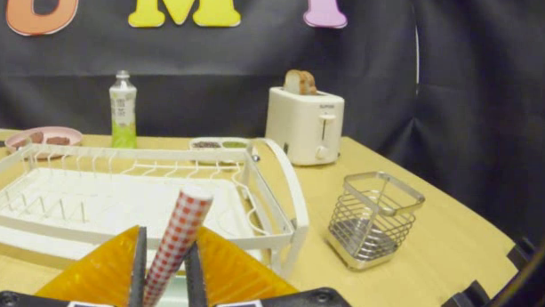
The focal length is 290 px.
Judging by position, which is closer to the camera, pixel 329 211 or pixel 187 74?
pixel 329 211

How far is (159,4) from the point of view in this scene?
2.408 ft

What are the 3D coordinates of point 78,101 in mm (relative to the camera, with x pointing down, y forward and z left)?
(-175, 727, 593)

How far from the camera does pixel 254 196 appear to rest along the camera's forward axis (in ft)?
1.47

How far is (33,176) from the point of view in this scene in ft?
1.24

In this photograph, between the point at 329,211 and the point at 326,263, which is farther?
the point at 329,211

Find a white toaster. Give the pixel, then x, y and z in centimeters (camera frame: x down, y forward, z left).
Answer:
[305, 125], at (-6.9, 63.8, -7.5)

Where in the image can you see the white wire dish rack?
(114, 190)

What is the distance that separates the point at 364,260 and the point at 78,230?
309 millimetres

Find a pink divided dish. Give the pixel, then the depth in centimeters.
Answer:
(44, 138), 60.1 centimeters

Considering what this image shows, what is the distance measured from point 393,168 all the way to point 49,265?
701 mm

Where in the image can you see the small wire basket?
(374,220)

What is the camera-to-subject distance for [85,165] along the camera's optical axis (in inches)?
19.62

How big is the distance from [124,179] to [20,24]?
0.74 m

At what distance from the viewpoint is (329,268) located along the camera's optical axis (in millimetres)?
318

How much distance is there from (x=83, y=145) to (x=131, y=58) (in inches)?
13.72

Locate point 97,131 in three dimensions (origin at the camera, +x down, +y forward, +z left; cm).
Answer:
(-7.0, 77.7, 54.4)

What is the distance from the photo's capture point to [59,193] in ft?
1.15

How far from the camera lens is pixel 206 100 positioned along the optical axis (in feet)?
2.83

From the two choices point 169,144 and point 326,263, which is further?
point 169,144

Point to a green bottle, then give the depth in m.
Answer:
[123, 110], 0.570 m

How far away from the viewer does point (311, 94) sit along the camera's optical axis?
0.70 m
